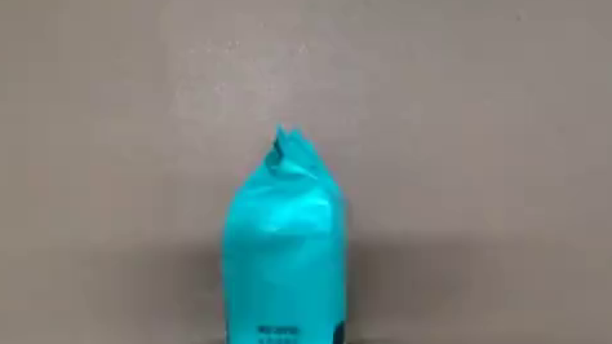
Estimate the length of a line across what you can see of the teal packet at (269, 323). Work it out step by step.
True span ≈ 3.3 cm
Edge pixels: (227, 323), (342, 323)
Span in pixels = 342 - 227 = 115 px
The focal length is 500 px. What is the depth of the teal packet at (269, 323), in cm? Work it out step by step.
Depth = focal length · true span / span in pixels = 500 · 3.3 / 115 = 14.3 cm
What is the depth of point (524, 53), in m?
0.189
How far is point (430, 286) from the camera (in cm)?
19.4
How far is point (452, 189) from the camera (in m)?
0.192
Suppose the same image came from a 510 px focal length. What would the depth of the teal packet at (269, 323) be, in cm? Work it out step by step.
Depth = focal length · true span / span in pixels = 510 · 3.3 / 115 = 14.6 cm
